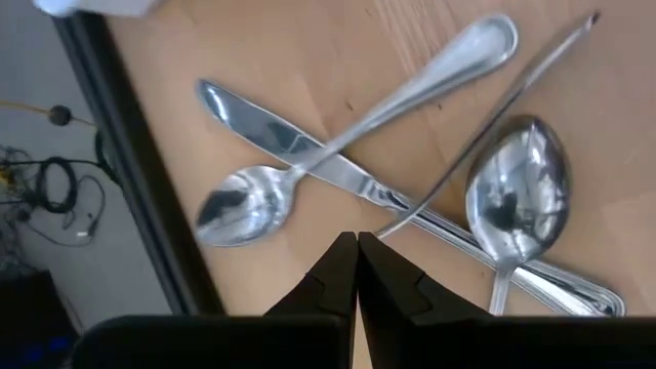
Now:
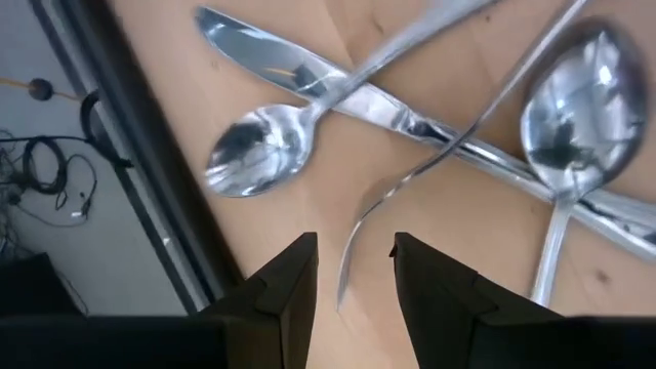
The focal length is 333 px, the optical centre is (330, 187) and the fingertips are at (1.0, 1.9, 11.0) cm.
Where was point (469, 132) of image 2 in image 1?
[424, 202]
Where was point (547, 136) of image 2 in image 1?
[492, 206]
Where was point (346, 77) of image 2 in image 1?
[322, 147]
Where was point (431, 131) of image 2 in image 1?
[391, 199]
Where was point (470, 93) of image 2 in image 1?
[425, 169]
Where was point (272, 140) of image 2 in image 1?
[254, 199]
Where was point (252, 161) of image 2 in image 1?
[237, 216]
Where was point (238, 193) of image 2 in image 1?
[224, 243]
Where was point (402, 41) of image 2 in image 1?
[370, 120]
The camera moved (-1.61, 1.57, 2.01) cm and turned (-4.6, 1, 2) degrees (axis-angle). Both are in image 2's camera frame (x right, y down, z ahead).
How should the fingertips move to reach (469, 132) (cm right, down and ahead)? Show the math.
In image 1: (424, 202)
Lens distortion: small
Corrected for the turn = (424, 202) rotated by (4.6, -1, -2) degrees = (418, 172)
Parallax in x = 418 - 469 = -51 px
Pixels from centre = 418 - 330 = 88 px
Depth = (focal length * move right - pixels from centre * move ahead) / parallax = (333 * (-1.61) - 88 * 2.01) / (-51) = (-536.13 - 176.88) / (-51) = -713.01 / (-51) = 14.0 cm
Right of the camera = (x - centre x) * depth / focal length = (469 - 330) * 14.0 / 333 = 5.8 cm
Down from the camera = (y - centre y) * depth / focal length = (132 - 187) * 14.0 / 333 = -2.3 cm
Offset = (right, down, depth) - fingertips = (5.8, -2.3, 14.0) - (1.0, 1.9, 11.0) = (4.8, -4.2, 3.0) cm
Would the fingertips close on that exact spot? no
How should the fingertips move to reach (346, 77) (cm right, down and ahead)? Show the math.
In image 1: (322, 147)
Lens distortion: small
Corrected for the turn = (322, 147) rotated by (4.6, -1, -2) degrees = (314, 120)
Parallax in y = 120 - 77 = 43 px
Pixels from centre = 120 - 187 = -67 px
Depth = (focal length * move down - pixels from centre * move ahead) / parallax = (333 * 1.57 - (-67) * 2.01) / 43 = (522.81 - (-134.67)) / 43 = 657.48 / 43 = 15.3 cm
Right of the camera = (x - centre x) * depth / focal length = (346 - 330) * 15.3 / 333 = 0.7 cm
Down from the camera = (y - centre y) * depth / focal length = (77 - 187) * 15.3 / 333 = -5.1 cm
Offset = (right, down, depth) - fingertips = (0.7, -5.1, 15.3) - (1.0, 1.9, 11.0) = (-0.3, -7.0, 4.3) cm
Would the fingertips close on that exact spot? no
